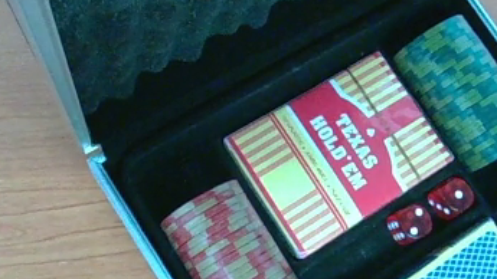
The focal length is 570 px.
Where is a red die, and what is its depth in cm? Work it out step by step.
Location: (411, 223)
Endpoints: (391, 233), (429, 214)
Apparent size = sqrt((429 - 391)^2 + (233 - 214)^2) = 42 px
True size ≈ 2.0 cm
Depth = focal length * true size / apparent size = 570 * 2.0 / 42 = 27.1 cm
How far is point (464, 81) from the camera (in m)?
0.262
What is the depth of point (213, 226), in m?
0.233
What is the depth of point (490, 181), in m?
0.277
